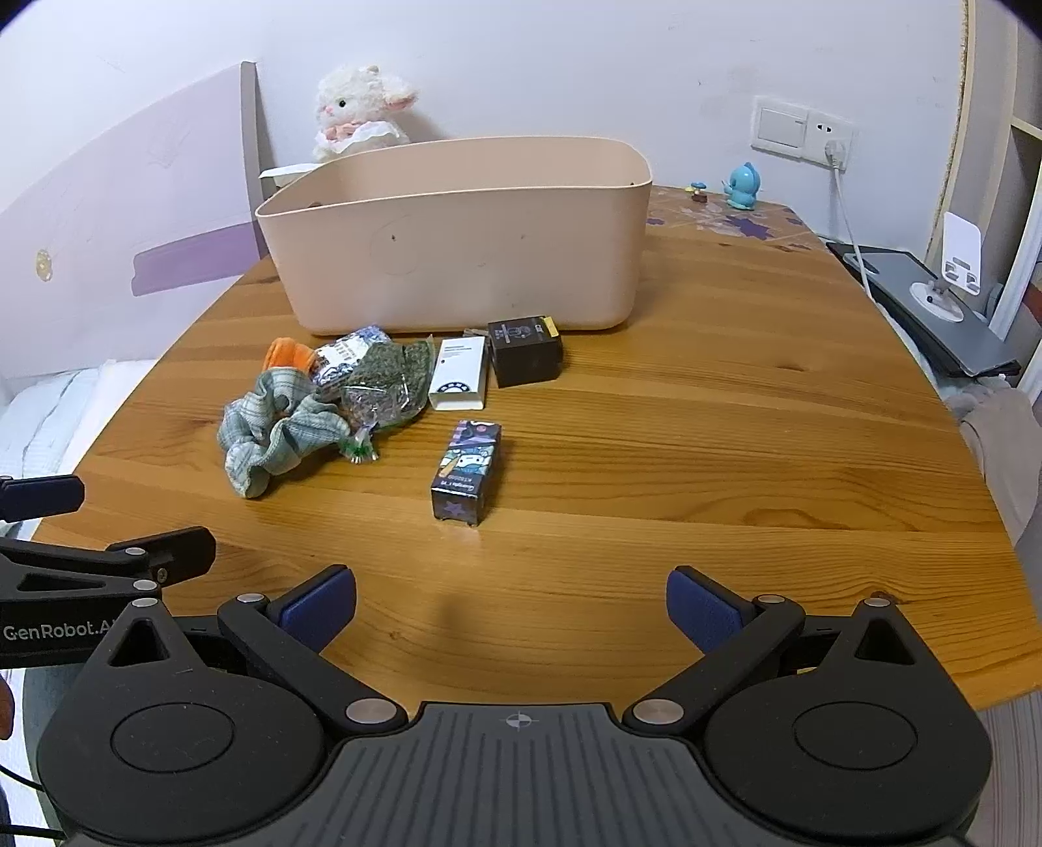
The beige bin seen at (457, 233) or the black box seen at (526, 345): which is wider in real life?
The beige bin

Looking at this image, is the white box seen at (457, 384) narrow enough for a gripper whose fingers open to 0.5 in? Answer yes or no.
No

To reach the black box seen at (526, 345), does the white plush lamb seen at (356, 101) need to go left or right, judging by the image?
Right

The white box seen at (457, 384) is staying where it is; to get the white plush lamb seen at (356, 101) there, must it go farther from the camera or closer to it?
Closer

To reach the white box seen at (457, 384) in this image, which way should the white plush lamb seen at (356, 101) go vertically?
Down

